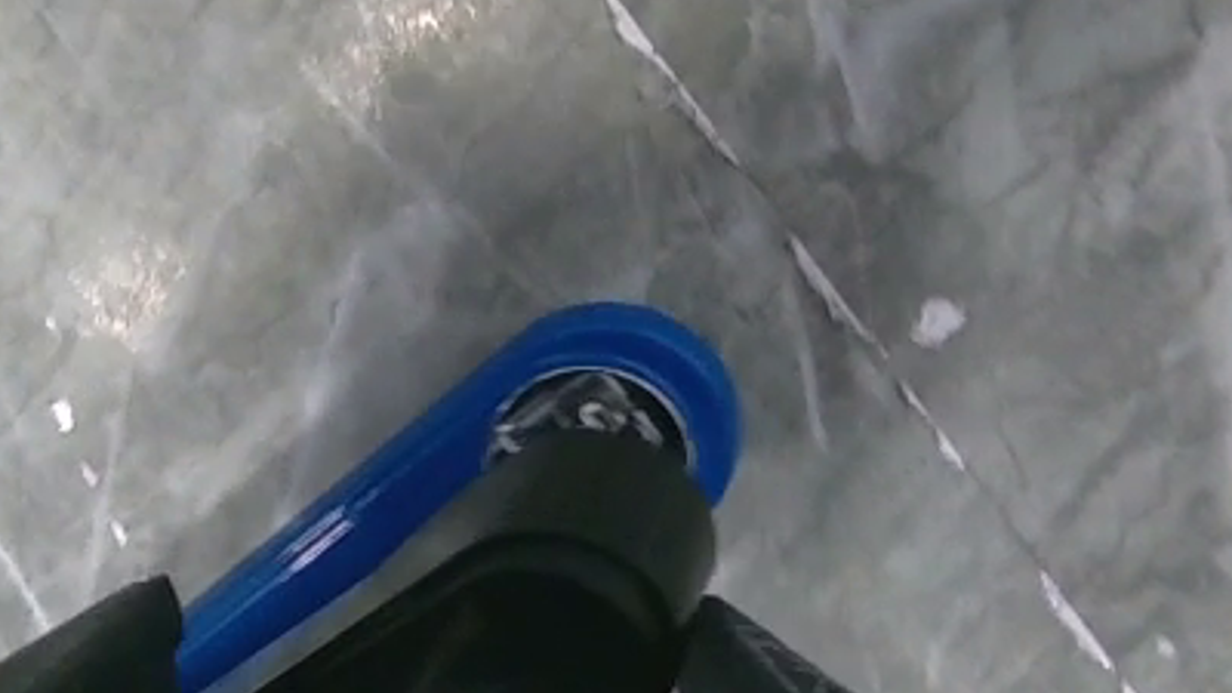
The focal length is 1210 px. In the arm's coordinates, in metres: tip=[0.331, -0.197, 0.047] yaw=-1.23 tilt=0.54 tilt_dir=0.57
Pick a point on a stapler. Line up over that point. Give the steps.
Stapler: pixel (420, 528)
Spot straight below the gripper: (425, 616)
Offset right in the image: about 0.000 m
Offset up in the image: about 0.013 m
Image right, in the arm's axes = (cos(yaw), sin(yaw)) = (cos(-1.23), sin(-1.23)) = (0.334, -0.942)
Image up, in the arm's axes = (-sin(yaw), cos(yaw)) = (0.942, 0.334)
Move = offset right * image right + offset up * image up = 0.000 * (0.334, -0.942) + 0.013 * (0.942, 0.334) = (0.012, 0.004) m
Goal = tip + move = (0.331, -0.197) + (0.012, 0.004) = (0.343, -0.193) m
Distance to move = sqrt(0.012^2 + 0.004^2) = 0.013 m
Already lined up (within 0.02 m)? 0.013 < 0.02, so yes
